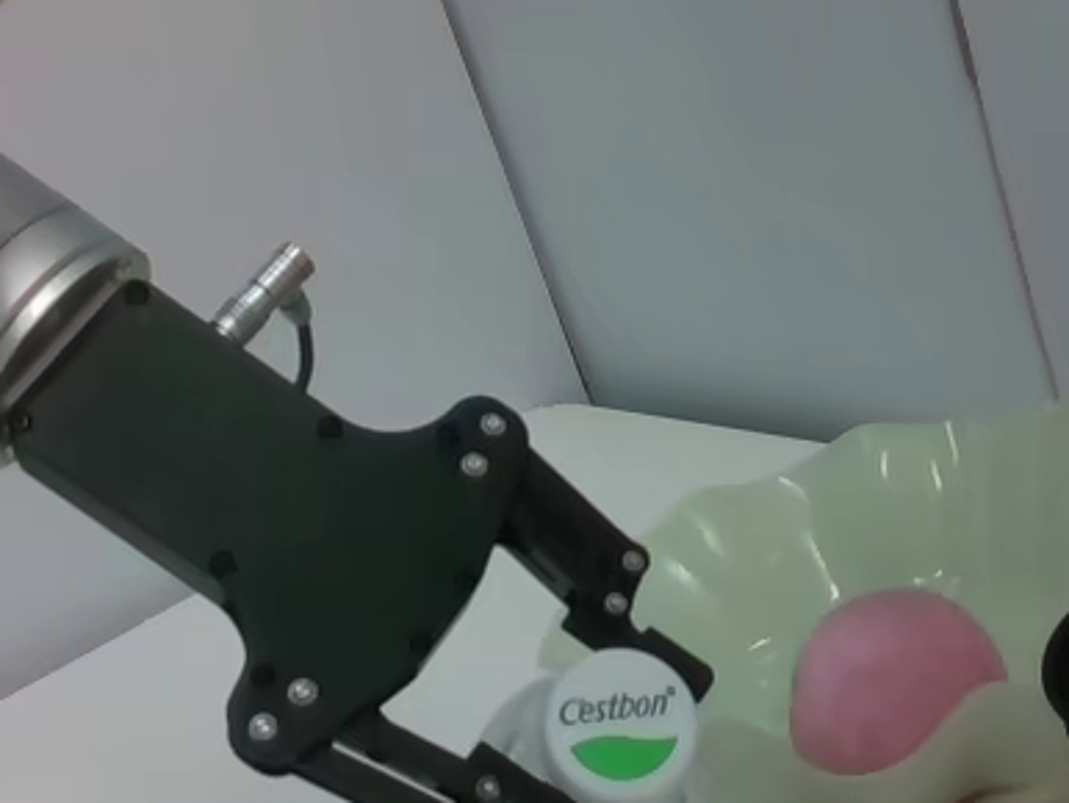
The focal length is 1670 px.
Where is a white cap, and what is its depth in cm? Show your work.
Location: (621, 718)
Endpoints: (546, 767), (690, 695)
Span in pixels = √((690 - 546)² + (767 - 695)²) = 161 px
Real span ≈ 3.6 cm
Distance from the camera = focal length · real span / span in pixels = 1670 · 3.6 / 161 = 37.3 cm
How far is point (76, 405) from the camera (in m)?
0.323
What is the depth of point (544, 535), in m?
0.366
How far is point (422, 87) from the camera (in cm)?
92.0
